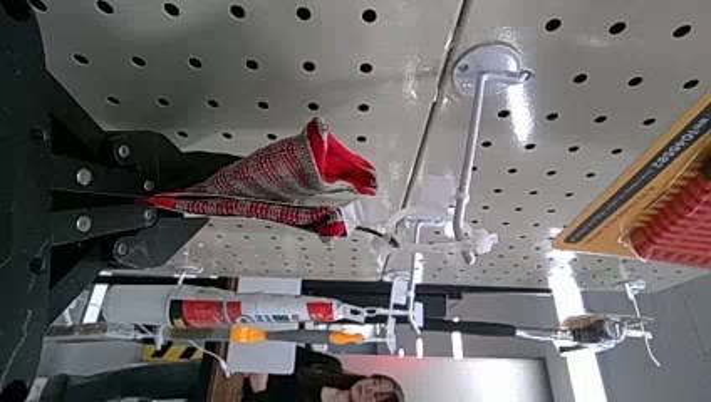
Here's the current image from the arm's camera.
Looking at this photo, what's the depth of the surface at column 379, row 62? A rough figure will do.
It's roughly 7 inches from the lens.
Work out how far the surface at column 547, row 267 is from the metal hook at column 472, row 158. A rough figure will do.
approx 14 inches
